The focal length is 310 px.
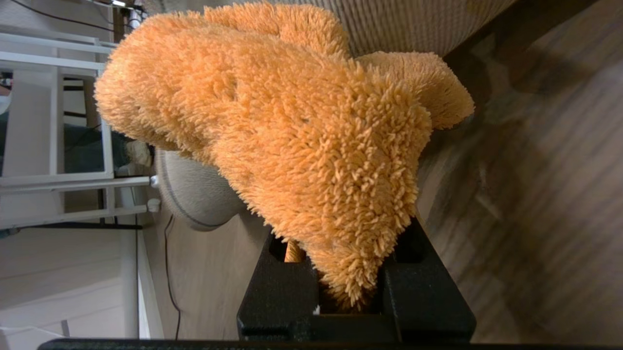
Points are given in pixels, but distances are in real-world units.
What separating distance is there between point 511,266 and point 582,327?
3.1 centimetres

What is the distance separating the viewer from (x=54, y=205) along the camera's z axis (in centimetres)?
95.9

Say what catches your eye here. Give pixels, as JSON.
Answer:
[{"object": "cloth", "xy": [292, 121]}]

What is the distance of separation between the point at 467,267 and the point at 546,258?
37mm

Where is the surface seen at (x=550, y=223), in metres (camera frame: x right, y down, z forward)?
(0.098, 0.020, 0.127)

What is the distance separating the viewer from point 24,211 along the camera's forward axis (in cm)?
90.5

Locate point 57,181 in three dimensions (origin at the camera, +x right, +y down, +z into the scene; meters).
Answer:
(-0.699, 0.015, 0.854)

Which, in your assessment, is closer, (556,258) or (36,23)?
(556,258)

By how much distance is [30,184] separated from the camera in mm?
829

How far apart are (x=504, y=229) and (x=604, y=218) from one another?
0.035 metres

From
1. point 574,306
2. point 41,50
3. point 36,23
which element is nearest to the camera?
point 574,306

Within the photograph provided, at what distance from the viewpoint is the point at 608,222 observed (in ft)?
0.374

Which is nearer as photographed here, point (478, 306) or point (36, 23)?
point (478, 306)

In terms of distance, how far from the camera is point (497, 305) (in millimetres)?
147

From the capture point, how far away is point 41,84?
3.801 ft

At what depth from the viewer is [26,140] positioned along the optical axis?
3.325 feet

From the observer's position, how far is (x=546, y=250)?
129 millimetres

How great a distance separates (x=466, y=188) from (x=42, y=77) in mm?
1548
